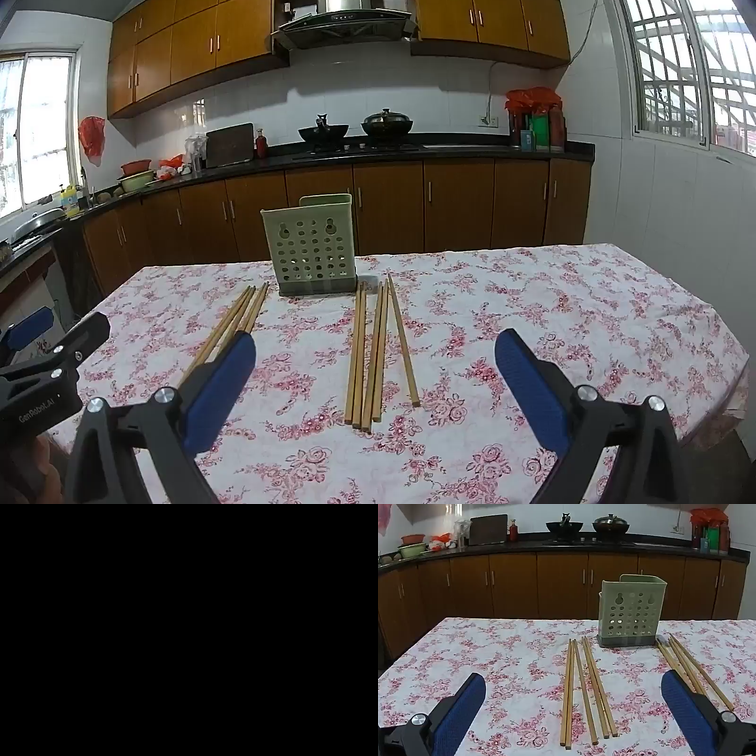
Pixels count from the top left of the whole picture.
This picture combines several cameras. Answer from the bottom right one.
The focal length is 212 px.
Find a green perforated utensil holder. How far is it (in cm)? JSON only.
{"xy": [630, 611], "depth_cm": 41.7}
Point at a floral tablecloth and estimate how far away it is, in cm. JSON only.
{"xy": [512, 665], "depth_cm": 37.8}
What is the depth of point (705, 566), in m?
1.524
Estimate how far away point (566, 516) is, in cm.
153.0
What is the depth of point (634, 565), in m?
1.539
